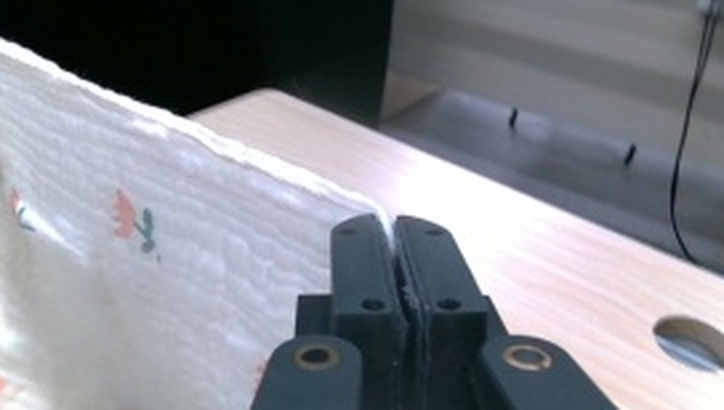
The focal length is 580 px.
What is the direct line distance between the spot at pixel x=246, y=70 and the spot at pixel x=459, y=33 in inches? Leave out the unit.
32.3

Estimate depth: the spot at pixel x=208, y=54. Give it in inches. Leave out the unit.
42.7

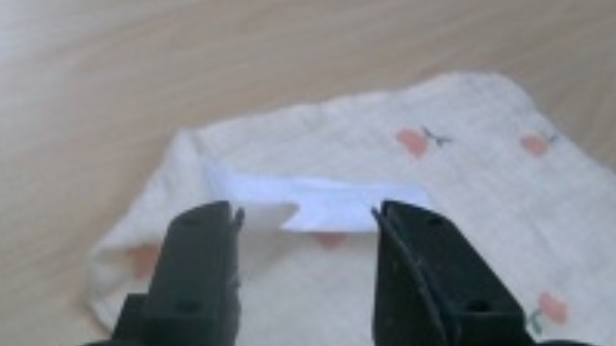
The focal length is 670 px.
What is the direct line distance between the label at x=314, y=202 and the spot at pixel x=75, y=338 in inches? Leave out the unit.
4.3

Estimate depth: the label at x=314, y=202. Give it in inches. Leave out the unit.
10.7

